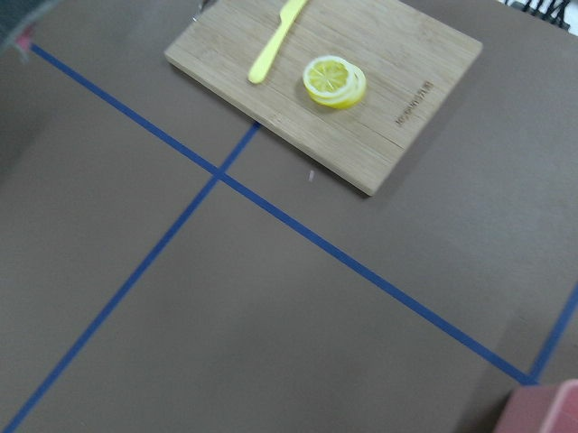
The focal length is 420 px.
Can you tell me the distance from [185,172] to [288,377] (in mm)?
266

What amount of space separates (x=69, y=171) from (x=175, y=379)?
0.291m

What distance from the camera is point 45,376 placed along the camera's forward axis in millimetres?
451

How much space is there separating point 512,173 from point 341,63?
9.21 inches

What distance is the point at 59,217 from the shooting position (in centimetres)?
50.9

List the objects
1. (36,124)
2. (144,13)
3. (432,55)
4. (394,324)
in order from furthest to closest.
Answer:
1. (144,13)
2. (36,124)
3. (432,55)
4. (394,324)

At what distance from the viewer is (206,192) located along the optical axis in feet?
1.645

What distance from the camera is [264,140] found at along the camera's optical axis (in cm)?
51.6

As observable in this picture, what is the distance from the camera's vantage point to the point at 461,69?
0.504 meters

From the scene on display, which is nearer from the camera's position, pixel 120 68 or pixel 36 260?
pixel 36 260

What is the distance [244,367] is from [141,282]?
151 mm

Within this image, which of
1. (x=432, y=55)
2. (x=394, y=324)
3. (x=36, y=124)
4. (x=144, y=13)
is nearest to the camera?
(x=394, y=324)

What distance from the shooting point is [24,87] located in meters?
0.576

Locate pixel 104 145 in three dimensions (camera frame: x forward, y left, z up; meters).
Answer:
(0.535, 0.238, 0.089)

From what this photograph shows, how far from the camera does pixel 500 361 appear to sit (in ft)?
1.359

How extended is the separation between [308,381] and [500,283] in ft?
0.737

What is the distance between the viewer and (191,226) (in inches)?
19.26

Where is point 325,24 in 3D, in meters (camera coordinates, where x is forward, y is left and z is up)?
(0.542, -0.046, 0.248)

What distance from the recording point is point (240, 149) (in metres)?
0.515

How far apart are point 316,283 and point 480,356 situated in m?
0.179

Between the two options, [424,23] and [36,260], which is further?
[424,23]

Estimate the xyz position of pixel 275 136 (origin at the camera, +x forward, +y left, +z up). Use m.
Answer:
(0.516, 0.019, 0.097)

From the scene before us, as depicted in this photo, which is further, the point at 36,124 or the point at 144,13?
the point at 144,13
